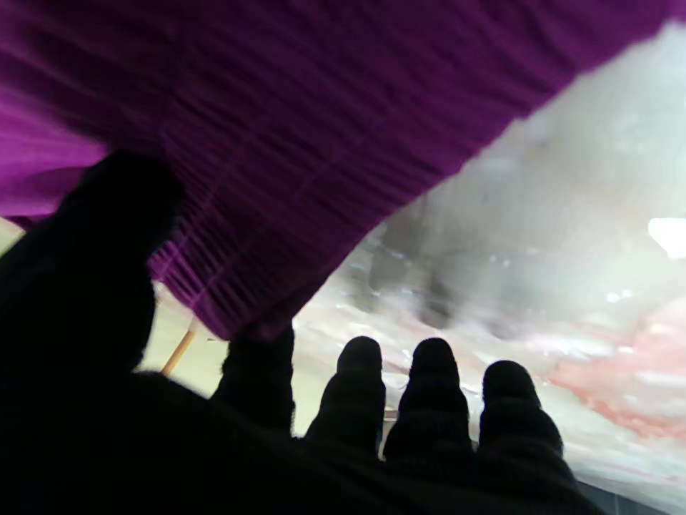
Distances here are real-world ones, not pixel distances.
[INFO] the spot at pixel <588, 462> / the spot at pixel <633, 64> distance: 15.9 inches
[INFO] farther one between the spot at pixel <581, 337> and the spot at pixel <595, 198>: The spot at pixel <581, 337>
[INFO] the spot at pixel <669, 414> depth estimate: 7.5 inches
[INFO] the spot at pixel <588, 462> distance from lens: 14.2 inches
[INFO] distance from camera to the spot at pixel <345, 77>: 2.8 inches
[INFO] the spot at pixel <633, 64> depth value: 2.5 inches
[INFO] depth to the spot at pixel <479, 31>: 2.3 inches
